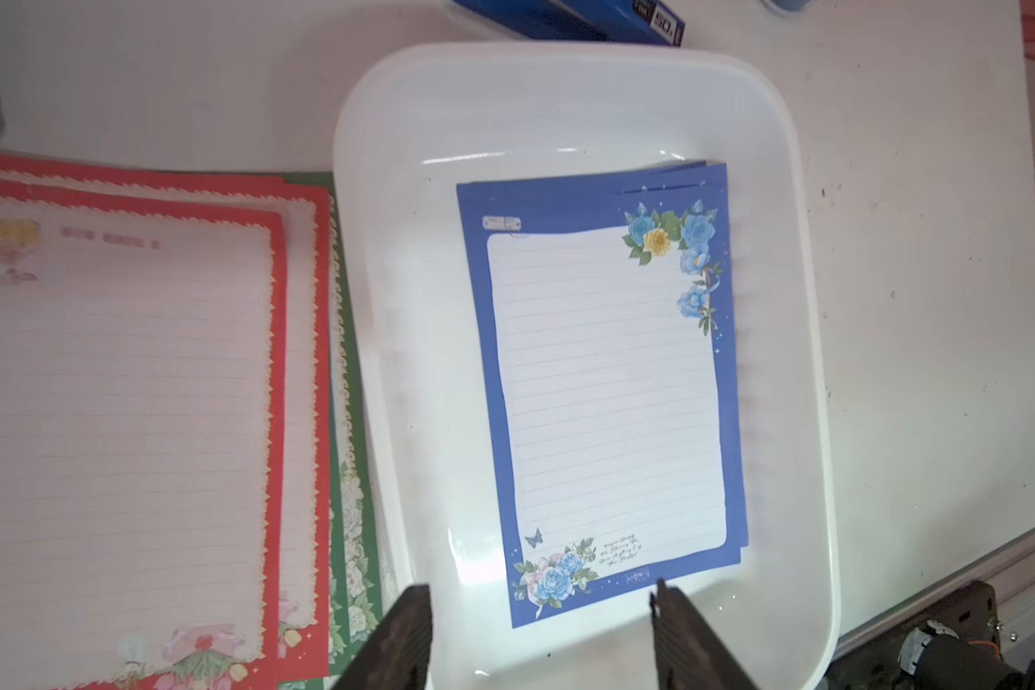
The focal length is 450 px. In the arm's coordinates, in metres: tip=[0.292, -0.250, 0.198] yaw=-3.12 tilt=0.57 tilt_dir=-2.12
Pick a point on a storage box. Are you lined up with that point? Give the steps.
Storage box: at (809, 381)
Where the gripper would land: (438, 450)
Gap right in the picture ≈ 0.229 m
Gap up in the picture ≈ 0.036 m
Picture right, in the arm's axes = (cos(yaw), sin(yaw)) = (cos(-3.12), sin(-3.12)) = (-1.000, -0.022)
Picture up, in the arm's axes = (-sin(yaw), cos(yaw)) = (0.022, -1.000)
Move = gap right × picture right + gap up × picture up = 0.229 × (-1.000, -0.022) + 0.036 × (0.022, -1.000) = (-0.228, -0.041) m
New position = tip + move = (0.292, -0.250) + (-0.228, -0.041) = (0.064, -0.291) m
Distance to move = √((-0.228)² + (-0.041)²) = 0.232 m
Lined up (within 0.02 m)? 0.232 ≥ 0.02, so no
